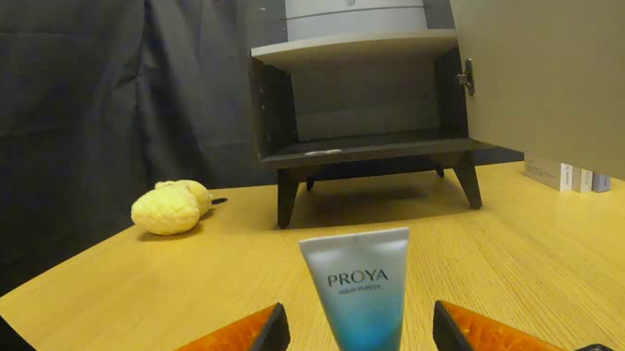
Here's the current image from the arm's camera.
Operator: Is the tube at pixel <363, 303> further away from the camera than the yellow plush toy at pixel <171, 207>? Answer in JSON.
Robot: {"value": false}
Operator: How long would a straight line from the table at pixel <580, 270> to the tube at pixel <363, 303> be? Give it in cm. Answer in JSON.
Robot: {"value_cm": 24.3}
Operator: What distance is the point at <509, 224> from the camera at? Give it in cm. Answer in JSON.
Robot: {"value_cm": 35.0}
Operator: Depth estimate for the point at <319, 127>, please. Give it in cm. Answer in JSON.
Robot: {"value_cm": 67.3}
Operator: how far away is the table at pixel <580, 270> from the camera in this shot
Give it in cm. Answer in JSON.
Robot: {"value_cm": 19.2}
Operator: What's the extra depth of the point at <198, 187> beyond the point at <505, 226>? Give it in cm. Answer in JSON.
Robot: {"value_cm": 24.5}
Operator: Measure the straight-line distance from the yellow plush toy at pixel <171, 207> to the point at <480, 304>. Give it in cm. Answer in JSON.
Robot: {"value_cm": 46.6}
